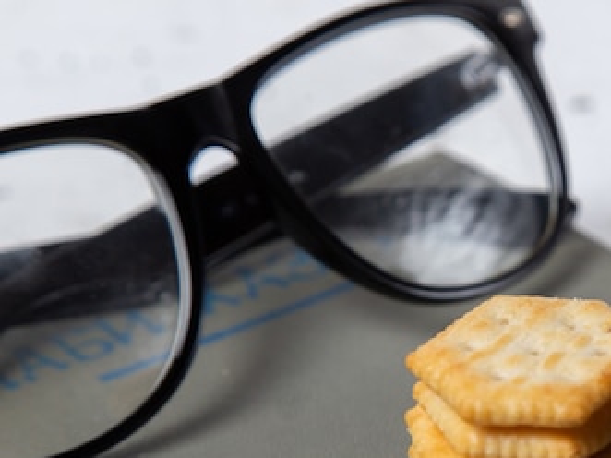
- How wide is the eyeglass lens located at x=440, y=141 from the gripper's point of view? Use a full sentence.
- In reality, the eyeglass lens located at x=440, y=141 is 5.5 cm wide.
